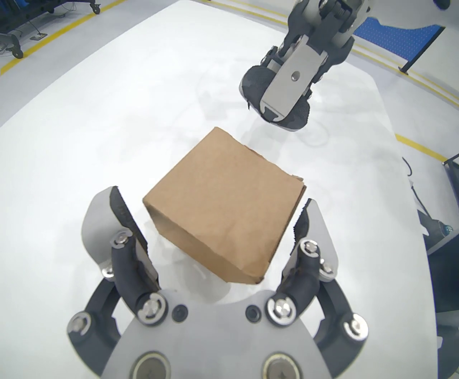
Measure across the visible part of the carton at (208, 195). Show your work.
Actual size ~ 7.9 cm
Edges: (169, 171), (280, 240)
Apparent size = sqrt((280 - 169)**2 + (240 - 171)**2) = 131 px
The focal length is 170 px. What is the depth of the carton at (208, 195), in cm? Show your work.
Distance = focal length * actual size / apparent size = 170 * 7.9 / 131 = 10.3 cm
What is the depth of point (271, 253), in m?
0.095
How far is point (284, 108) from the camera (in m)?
0.115
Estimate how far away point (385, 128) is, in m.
0.346
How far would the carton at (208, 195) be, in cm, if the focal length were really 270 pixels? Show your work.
Distance = focal length * actual size / apparent size = 270 * 7.9 / 131 = 16.3 cm
